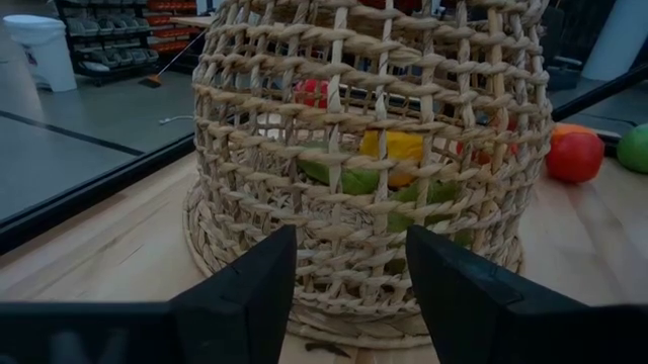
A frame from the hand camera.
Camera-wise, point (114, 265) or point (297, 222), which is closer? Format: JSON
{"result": "point (297, 222)"}
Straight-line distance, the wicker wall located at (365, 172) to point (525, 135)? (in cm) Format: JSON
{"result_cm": 11.0}
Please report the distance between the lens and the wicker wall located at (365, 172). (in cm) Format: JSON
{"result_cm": 20.0}
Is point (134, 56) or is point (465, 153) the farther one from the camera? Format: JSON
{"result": "point (134, 56)"}
